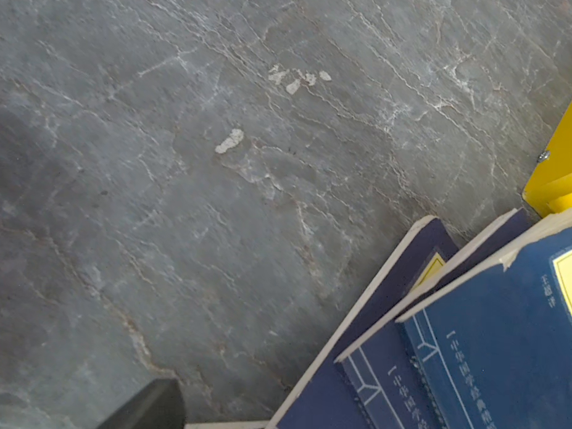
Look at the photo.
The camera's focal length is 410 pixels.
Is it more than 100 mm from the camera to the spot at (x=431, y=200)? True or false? True.
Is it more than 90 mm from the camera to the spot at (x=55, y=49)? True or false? True.
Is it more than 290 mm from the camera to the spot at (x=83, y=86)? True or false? False.
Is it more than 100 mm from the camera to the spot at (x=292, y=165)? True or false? True.
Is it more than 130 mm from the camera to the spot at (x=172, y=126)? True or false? True.
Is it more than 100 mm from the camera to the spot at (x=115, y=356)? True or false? True.
